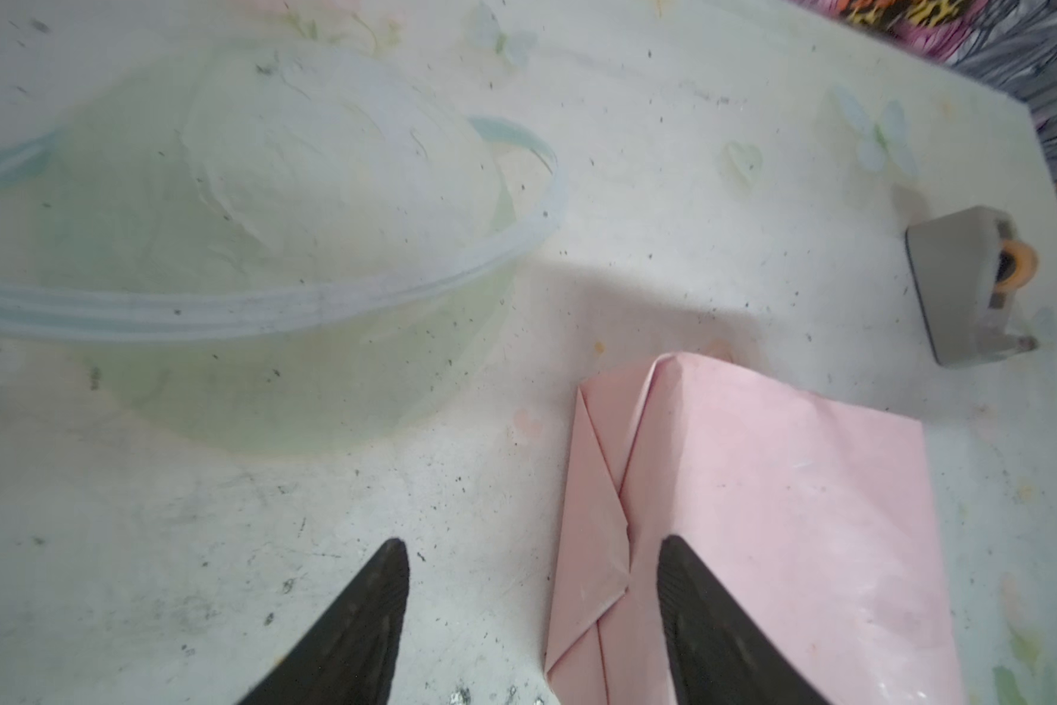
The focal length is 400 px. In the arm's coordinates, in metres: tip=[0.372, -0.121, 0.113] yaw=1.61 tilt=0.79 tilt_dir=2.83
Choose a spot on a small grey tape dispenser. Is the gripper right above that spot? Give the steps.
Small grey tape dispenser: at (962, 286)
Spot straight below the gripper: (460, 510)
Offset right in the picture ≈ 0.391 m
Offset up in the picture ≈ 0.140 m
Picture right, in the arm's axes = (cos(yaw), sin(yaw)) = (cos(1.61), sin(1.61)) = (-0.039, 0.999)
Picture up, in the arm's axes = (-sin(yaw), cos(yaw)) = (-0.999, -0.039)
Move = offset right × picture right + offset up × picture up = 0.391 × (-0.039, 0.999) + 0.140 × (-0.999, -0.039) = (-0.155, 0.385) m
Target = tip + move = (0.372, -0.121) + (-0.155, 0.385) = (0.217, 0.264) m
Length of the move = √((-0.155)² + 0.385²) = 0.415 m
Lined up (within 0.02 m)? 0.415 ≥ 0.02, so no
